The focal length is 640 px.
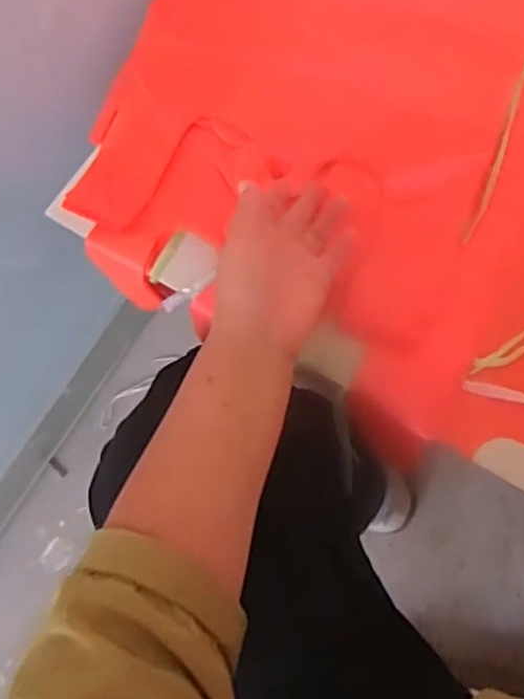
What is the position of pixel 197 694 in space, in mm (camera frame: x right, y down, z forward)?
(-25, 157, 379)

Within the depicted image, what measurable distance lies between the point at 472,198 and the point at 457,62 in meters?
0.143

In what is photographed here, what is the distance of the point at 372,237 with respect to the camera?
20.65 inches

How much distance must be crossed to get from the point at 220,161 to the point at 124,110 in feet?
0.388

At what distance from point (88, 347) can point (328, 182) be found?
0.583m

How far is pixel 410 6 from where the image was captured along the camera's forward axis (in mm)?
553

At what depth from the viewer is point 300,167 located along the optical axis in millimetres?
550

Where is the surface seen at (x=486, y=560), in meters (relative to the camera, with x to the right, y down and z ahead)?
(0.304, 0.261, 0.908)

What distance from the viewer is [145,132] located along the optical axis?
0.603m

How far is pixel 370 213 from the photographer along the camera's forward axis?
0.530 meters

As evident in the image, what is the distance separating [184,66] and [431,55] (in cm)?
24.6

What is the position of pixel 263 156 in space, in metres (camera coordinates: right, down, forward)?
(0.002, -0.178, 0.565)

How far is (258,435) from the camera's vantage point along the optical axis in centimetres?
43.9

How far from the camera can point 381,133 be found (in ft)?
1.797

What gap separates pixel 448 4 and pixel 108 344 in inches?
27.84

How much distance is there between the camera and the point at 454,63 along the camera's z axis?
0.544 m

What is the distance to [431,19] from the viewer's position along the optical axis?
548 millimetres

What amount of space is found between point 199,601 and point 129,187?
356 millimetres
